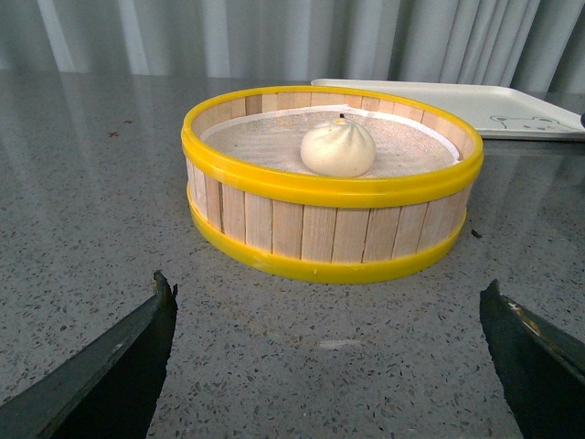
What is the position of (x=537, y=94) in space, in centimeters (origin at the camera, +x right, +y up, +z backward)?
(49.8, 26.4, -73.2)

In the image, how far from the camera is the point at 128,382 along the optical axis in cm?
7.5

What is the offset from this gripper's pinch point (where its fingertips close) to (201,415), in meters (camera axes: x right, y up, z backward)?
(-0.045, -0.054, -0.041)

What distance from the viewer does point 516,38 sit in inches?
26.74

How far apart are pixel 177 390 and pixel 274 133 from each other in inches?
9.97

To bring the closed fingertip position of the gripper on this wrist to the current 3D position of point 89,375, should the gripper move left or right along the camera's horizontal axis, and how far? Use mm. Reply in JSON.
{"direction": "left", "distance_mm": 46}

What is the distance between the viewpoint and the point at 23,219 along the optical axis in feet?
0.842

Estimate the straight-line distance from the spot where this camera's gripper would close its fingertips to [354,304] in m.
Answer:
0.104

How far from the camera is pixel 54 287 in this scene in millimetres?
200

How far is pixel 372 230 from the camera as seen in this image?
0.196m

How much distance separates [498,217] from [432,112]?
0.105m

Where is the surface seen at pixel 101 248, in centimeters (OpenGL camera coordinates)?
(-12.3, -1.5, -23.2)

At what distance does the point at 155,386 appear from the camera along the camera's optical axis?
8.7 cm

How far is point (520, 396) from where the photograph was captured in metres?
0.084

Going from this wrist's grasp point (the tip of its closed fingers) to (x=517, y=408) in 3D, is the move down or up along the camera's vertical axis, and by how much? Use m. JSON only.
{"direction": "down", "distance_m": 0.022}

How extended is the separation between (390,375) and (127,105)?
1.690 ft

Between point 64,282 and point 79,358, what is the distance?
0.160 metres

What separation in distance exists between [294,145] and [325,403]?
0.226 metres

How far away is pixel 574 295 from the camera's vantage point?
0.214 meters

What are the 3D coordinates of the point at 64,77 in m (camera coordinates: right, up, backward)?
(-0.431, 0.279, -0.683)

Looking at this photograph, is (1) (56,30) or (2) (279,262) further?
(1) (56,30)

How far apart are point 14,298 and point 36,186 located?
14.6 centimetres

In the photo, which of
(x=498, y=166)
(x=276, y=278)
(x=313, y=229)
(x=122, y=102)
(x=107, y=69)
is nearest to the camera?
(x=313, y=229)

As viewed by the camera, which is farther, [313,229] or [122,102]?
[122,102]

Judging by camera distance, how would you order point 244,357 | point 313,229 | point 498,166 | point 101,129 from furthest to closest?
point 101,129, point 498,166, point 313,229, point 244,357

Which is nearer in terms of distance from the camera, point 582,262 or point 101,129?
point 582,262

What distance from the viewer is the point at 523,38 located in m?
0.677
